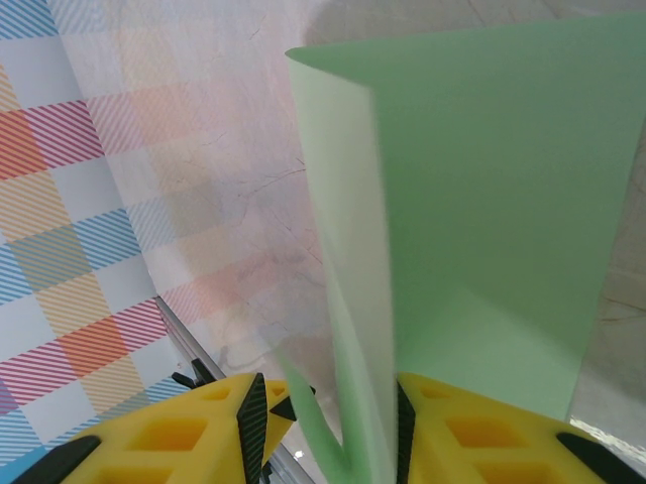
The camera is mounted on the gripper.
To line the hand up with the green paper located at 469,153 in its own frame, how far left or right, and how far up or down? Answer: 3.1cm right, 5.2cm up
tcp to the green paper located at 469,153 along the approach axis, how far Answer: 1.8cm
